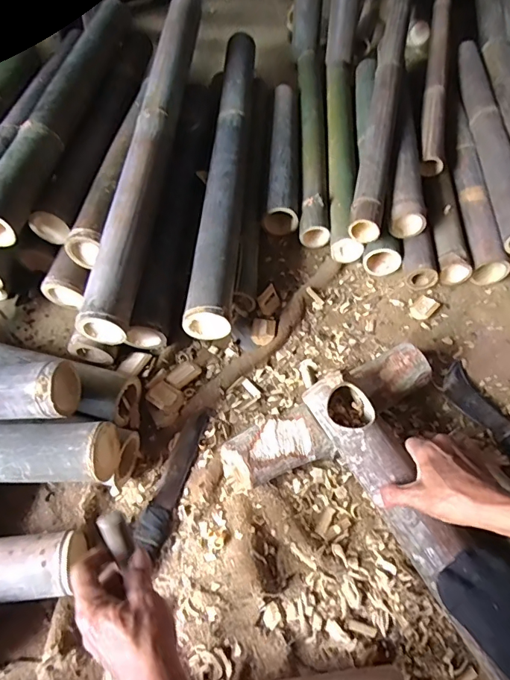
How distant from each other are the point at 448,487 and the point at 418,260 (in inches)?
16.97

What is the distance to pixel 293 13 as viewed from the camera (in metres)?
1.157

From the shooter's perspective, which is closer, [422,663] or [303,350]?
[422,663]

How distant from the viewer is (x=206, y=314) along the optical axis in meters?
0.658

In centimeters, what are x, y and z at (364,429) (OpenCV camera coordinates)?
(14.0, 11.3, 56.1)

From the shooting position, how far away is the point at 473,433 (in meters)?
0.671

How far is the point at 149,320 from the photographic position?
685 millimetres

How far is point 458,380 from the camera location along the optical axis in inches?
27.93

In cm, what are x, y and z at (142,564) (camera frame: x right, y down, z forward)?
(-11.6, 23.1, 45.5)

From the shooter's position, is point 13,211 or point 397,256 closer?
point 13,211

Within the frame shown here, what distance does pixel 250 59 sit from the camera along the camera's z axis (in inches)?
41.20

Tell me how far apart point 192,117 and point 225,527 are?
78.0cm

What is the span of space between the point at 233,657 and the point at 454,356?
1.797ft

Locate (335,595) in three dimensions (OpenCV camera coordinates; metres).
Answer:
(0.102, 0.325, 0.562)

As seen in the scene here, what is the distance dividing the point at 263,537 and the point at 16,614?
320 millimetres

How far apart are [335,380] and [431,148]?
57.0 cm

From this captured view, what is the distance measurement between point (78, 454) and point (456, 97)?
1.065 meters

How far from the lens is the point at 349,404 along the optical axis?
618mm

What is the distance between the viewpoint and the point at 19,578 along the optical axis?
52.1cm

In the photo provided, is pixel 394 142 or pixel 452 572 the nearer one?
pixel 452 572

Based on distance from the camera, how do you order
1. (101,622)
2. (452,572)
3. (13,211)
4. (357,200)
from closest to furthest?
1. (101,622)
2. (452,572)
3. (13,211)
4. (357,200)

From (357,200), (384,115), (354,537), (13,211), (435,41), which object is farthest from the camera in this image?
(435,41)

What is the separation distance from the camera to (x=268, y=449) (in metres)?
0.602
